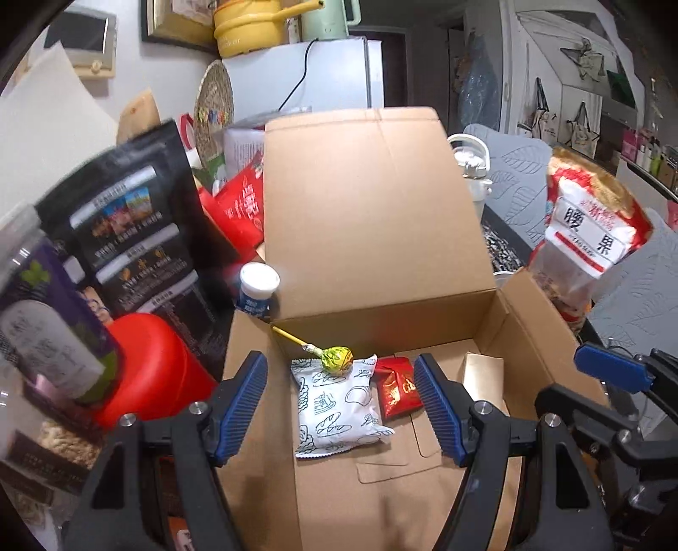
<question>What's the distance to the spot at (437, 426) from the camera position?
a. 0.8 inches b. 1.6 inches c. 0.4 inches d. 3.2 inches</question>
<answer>d</answer>
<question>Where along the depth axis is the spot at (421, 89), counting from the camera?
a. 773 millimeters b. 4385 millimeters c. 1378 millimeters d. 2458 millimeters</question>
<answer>d</answer>
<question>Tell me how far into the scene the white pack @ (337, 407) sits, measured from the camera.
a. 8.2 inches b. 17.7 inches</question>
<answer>a</answer>
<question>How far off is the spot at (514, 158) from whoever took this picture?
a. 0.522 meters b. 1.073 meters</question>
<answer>a</answer>
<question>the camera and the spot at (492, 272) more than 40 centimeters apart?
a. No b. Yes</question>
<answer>a</answer>
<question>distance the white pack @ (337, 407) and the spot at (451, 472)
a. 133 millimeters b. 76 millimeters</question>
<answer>a</answer>
